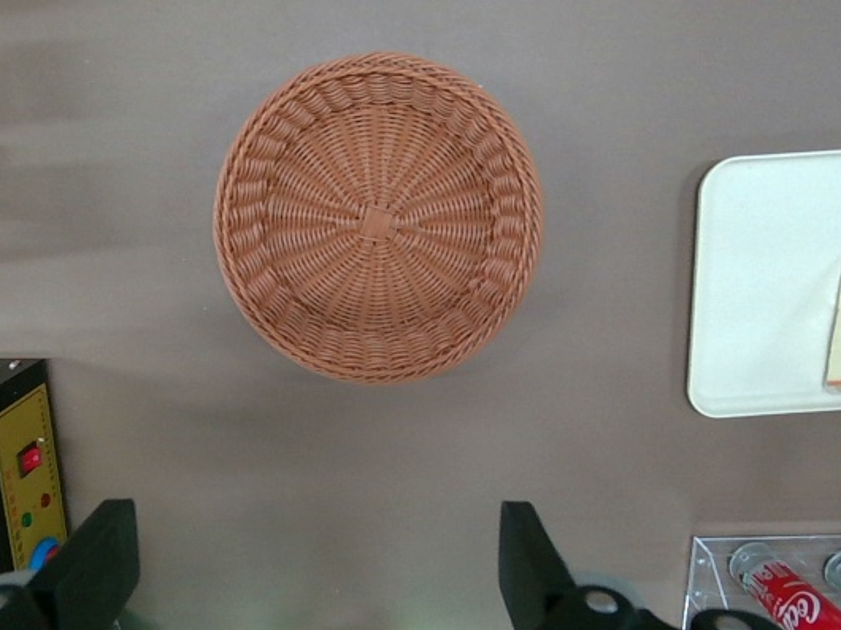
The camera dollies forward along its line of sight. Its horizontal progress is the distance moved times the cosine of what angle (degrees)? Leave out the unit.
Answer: 75
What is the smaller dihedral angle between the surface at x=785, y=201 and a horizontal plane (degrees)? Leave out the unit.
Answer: 0
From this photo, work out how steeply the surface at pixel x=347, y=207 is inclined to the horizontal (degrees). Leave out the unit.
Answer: 2
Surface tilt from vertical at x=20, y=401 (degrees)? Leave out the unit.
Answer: 2
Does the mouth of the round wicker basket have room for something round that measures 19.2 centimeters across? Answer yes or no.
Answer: yes
